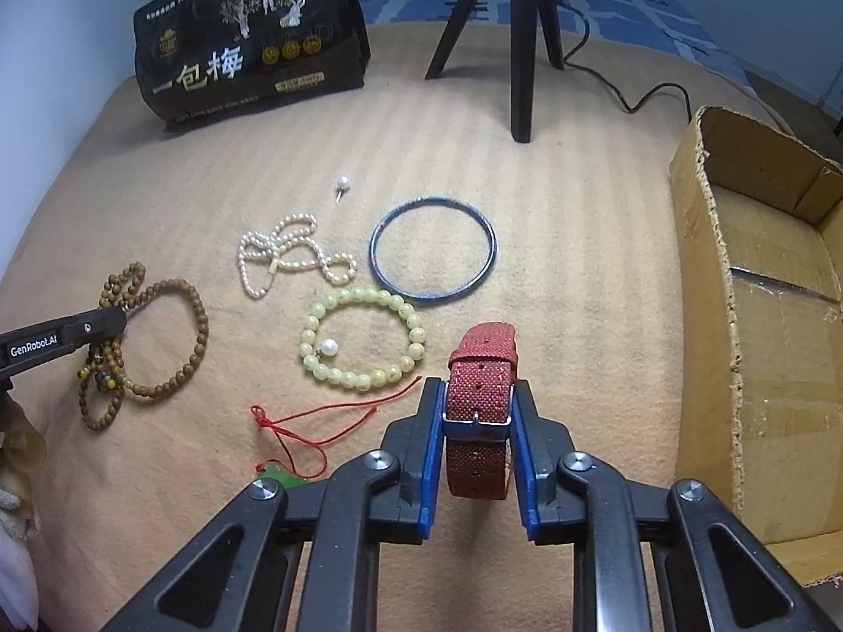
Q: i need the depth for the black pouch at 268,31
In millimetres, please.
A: 232
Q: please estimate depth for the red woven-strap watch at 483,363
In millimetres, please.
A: 113
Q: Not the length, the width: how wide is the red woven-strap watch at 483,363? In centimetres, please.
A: 1.9
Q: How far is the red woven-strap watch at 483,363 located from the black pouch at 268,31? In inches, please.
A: 12.8
